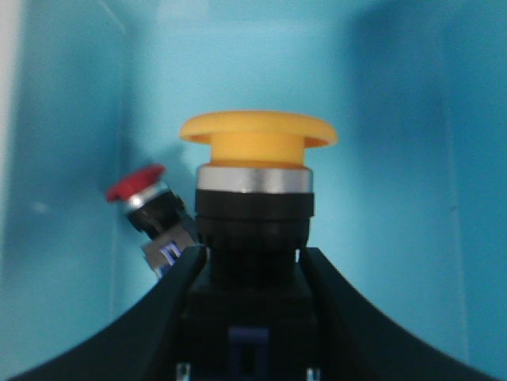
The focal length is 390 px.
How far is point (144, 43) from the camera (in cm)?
27.8
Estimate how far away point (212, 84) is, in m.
0.273
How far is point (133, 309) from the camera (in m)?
0.079
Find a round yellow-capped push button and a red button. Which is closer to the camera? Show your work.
Round yellow-capped push button: pixel (254, 139), depth ≈ 9.5 cm
Red button: pixel (146, 176), depth ≈ 22.2 cm
Compare the depths: 9.5 < 22.2
Closer to the camera: round yellow-capped push button
